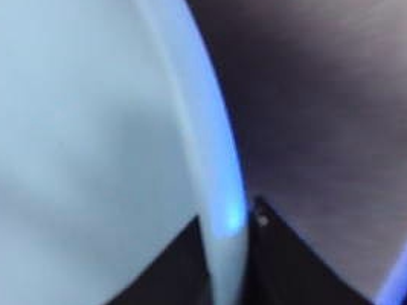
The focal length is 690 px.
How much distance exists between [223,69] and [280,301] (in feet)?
0.461

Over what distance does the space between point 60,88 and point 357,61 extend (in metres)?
0.092

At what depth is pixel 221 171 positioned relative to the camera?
102 mm

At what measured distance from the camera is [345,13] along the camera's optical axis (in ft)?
0.702

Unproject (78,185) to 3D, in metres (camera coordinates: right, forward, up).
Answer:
(-0.033, 0.187, -0.008)

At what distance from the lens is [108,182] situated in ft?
0.579

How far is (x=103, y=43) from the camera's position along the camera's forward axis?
16.2cm

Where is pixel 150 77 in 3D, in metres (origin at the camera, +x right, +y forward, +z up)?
(-0.012, 0.151, 0.017)

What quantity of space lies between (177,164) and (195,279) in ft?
0.181

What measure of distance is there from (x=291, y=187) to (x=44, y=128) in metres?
0.078

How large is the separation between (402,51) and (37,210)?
0.388 ft

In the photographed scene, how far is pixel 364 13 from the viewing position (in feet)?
0.697

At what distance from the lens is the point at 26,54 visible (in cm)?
18.9

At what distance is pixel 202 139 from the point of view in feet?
0.334

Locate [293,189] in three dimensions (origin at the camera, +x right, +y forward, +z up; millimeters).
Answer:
(28, 219, -12)

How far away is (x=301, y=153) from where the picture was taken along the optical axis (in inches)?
8.59

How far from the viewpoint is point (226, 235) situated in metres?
0.103
